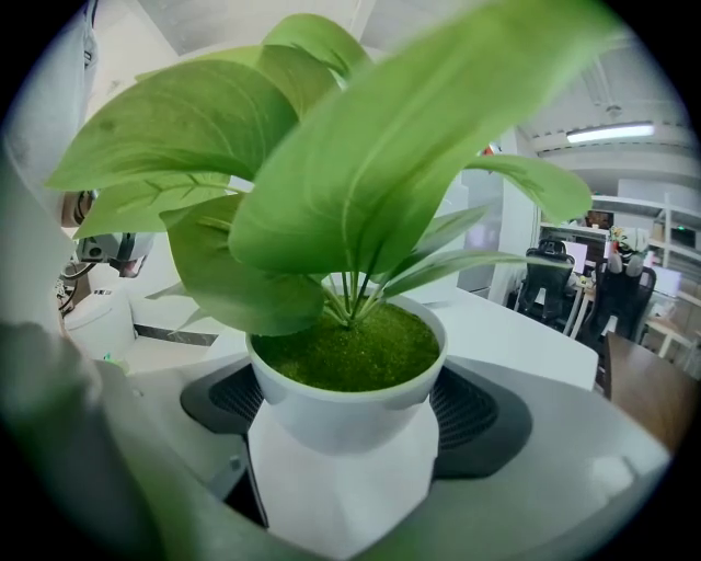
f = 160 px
(1) The surface at 494,318 to the surface at 459,347, how far (m)? Roughly is fine. Number only.
Solution: 0.16
(2) Measured from the camera, is the surface at 493,351 farther than the surface at 458,316?
Solution: No.
(3) Tell me the distance from the camera to the surface at 464,199. Answer in m. Roughly is fine. Number only.
Solution: 0.28
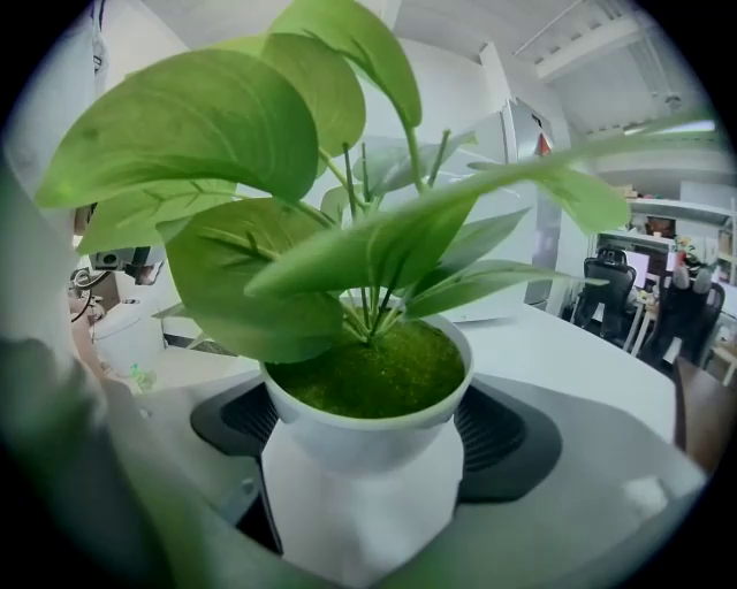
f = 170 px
(4) The surface at 523,352 to the surface at 394,131, how far (m)? Roughly is fine. Number only.
Solution: 1.29
(5) Measured from the camera, is the surface at 394,131 farther than the surface at 523,352?
Solution: Yes.
(6) Tell me the distance from the camera to the surface at 419,134. Answer in m. Roughly is fine. Number only.
Solution: 0.88
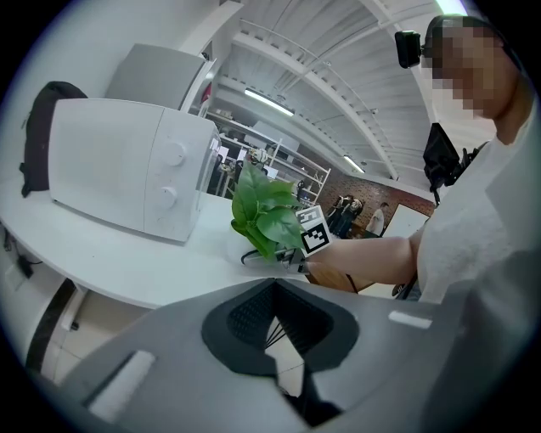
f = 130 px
(7) The surface at 163,132 to the surface at 339,201, how far (m)? Roughly is fine. Number only.
Solution: 4.63
(8) Measured from the camera, is the surface at 219,228 farther than the surface at 388,176?
Solution: No.
(9) Tell me the distance from the camera to the surface at 339,201. Answer in m. Roughly is fine. Number only.
Solution: 4.03
